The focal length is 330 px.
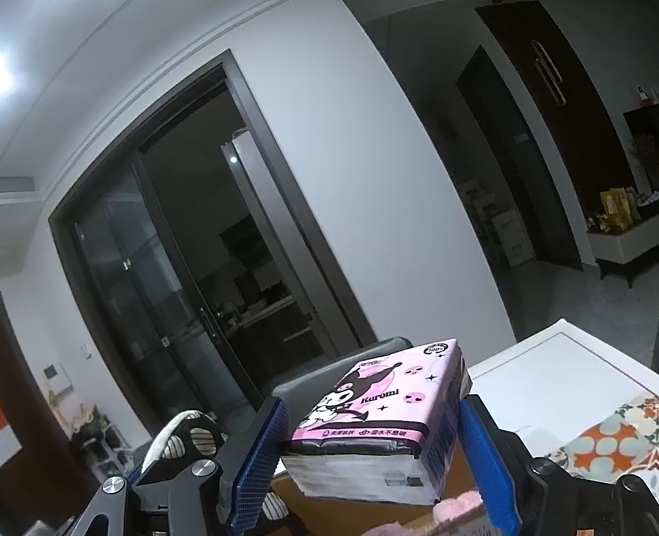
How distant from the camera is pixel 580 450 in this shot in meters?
0.258

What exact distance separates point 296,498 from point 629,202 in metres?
2.484

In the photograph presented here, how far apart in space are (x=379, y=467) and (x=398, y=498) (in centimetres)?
1.6

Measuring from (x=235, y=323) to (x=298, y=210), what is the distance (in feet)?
8.312

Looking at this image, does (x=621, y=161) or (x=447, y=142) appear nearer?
(x=621, y=161)

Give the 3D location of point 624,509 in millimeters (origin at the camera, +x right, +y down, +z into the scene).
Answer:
(67, 54, 37)

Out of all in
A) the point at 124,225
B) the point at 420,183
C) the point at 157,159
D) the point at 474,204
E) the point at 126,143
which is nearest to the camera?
the point at 420,183

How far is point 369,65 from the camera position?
1.282 meters

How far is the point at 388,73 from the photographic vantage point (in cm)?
127.7

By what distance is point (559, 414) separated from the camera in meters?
0.333

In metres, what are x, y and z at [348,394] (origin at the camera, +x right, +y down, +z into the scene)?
(0.006, 0.042, 0.105)

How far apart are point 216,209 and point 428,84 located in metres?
2.706

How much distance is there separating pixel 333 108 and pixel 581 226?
6.467ft

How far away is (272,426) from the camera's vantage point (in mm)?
91

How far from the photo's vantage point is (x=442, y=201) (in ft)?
4.323

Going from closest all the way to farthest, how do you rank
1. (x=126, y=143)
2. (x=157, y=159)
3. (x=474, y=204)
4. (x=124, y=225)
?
1. (x=126, y=143)
2. (x=124, y=225)
3. (x=157, y=159)
4. (x=474, y=204)

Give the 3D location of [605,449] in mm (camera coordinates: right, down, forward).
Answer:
(305, 194, 233)

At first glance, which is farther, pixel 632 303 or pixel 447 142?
pixel 447 142

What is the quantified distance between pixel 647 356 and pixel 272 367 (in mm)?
3391

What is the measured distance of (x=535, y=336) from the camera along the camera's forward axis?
0.548m

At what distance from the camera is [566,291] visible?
2061 mm

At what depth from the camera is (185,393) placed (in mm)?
1734

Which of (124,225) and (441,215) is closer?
(441,215)
